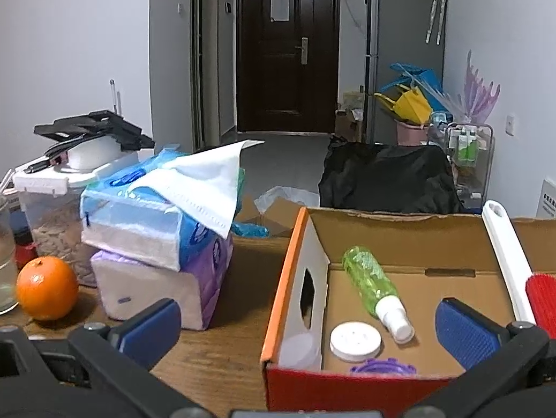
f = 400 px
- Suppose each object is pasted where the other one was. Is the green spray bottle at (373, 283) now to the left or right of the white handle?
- Right
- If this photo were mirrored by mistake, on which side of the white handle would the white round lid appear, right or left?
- Right
